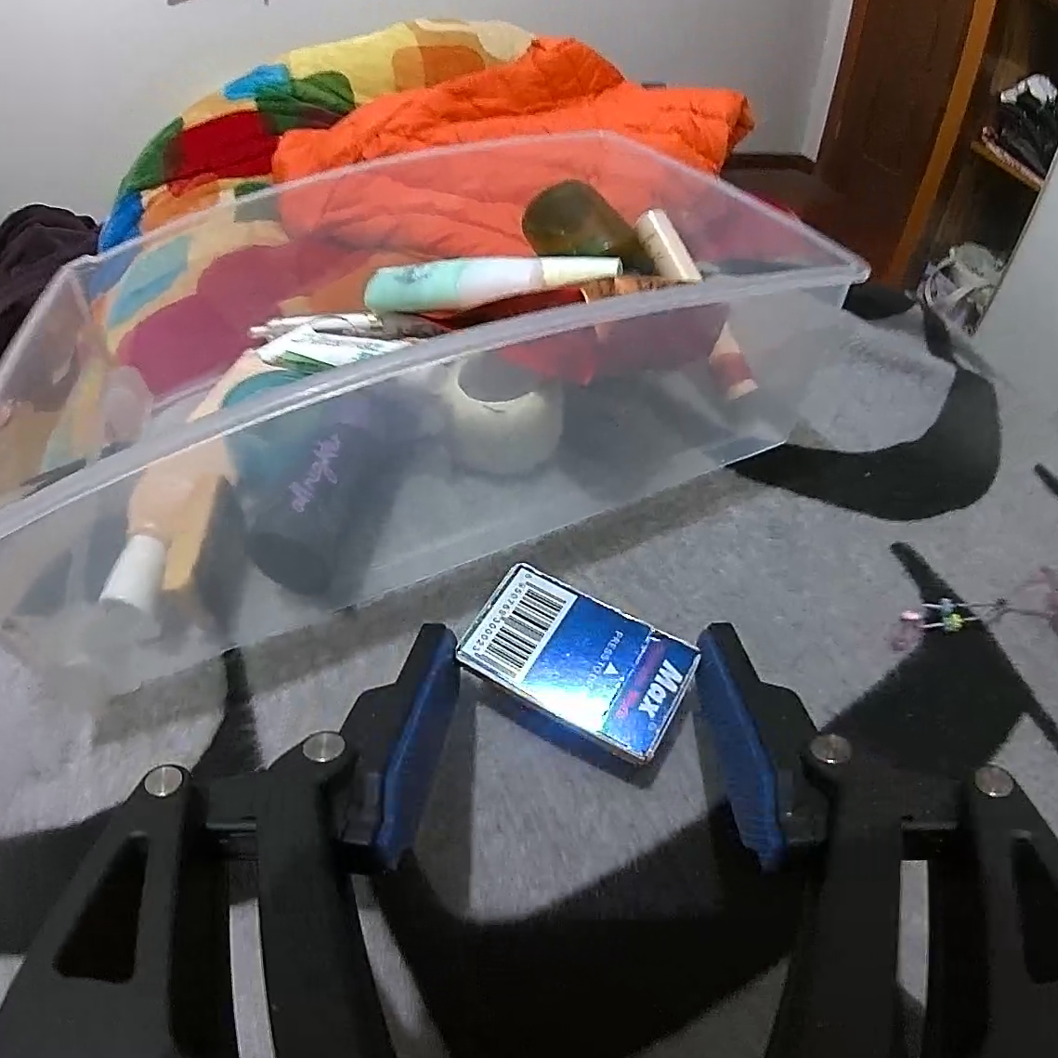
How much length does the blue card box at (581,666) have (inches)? 1.9 in
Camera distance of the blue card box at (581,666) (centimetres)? 11.4 cm
